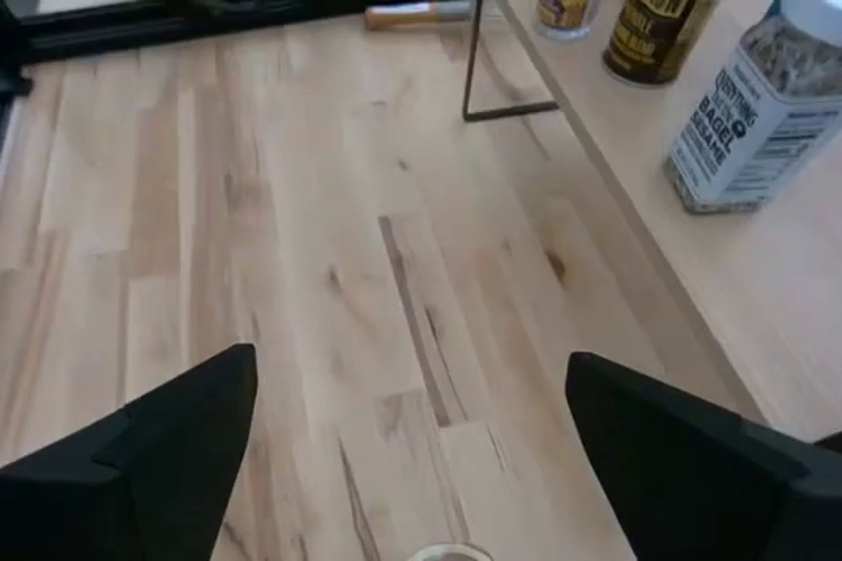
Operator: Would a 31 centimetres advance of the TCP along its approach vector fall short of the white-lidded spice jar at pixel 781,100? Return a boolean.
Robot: false
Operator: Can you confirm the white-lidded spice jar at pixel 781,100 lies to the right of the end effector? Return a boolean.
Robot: true
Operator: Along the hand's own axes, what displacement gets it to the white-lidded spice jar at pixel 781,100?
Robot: right: 15.9 centimetres, up: 5.4 centimetres, forward: 12.3 centimetres
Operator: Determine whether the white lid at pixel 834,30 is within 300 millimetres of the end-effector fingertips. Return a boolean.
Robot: true
